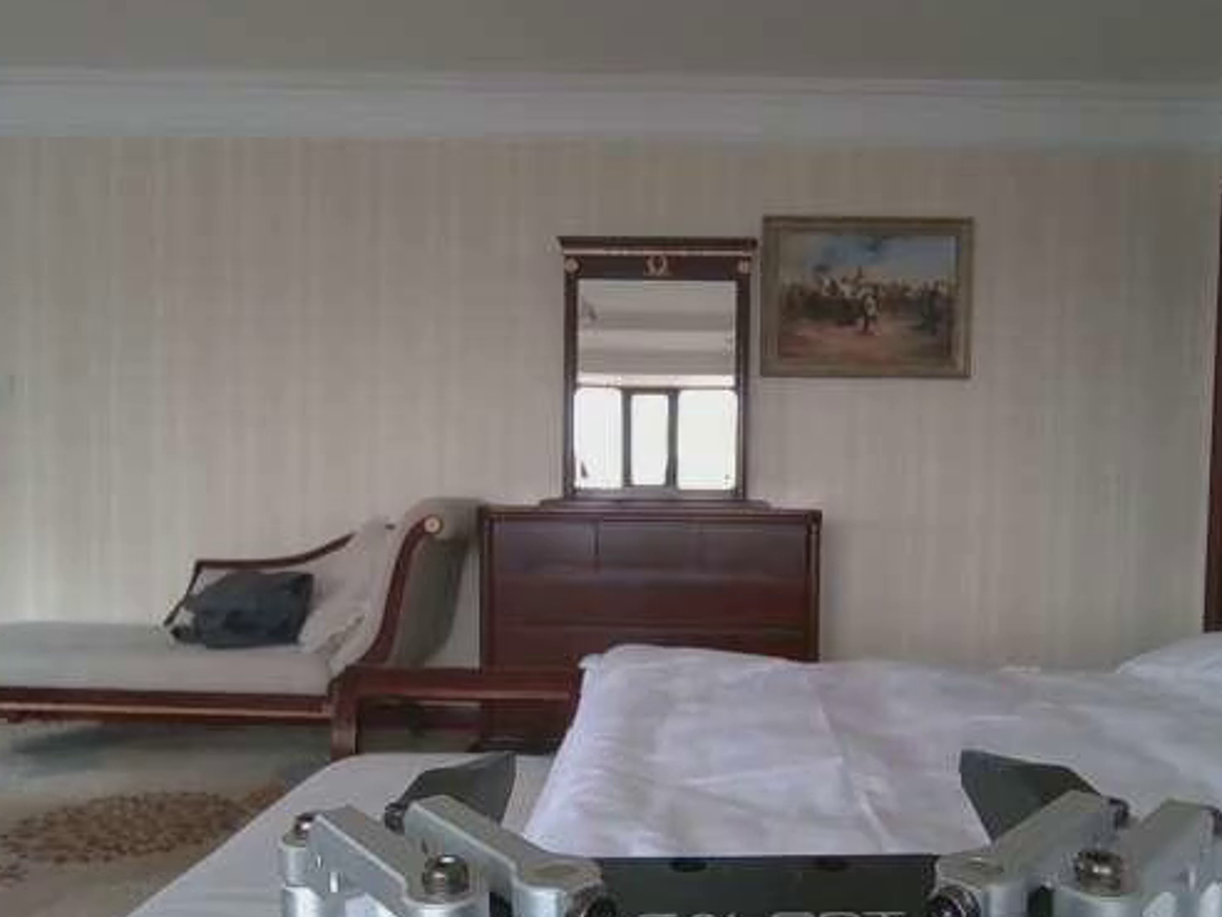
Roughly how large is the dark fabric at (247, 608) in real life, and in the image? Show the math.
Actual size ≈ 40.8 cm
Edge pixels: (182, 608), (306, 608)
Size in pixels = 306 - 182 = 124 px
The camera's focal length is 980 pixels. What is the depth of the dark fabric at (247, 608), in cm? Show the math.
Depth = focal length × actual size / size in pixels = 980 × 40.8 / 124 = 322.5 cm
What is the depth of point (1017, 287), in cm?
374.1
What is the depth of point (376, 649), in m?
3.051
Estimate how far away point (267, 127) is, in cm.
369.5
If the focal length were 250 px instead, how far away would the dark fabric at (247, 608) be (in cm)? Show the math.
Depth = focal length × actual size / size in pixels = 250 × 40.8 / 124 = 82.3 cm
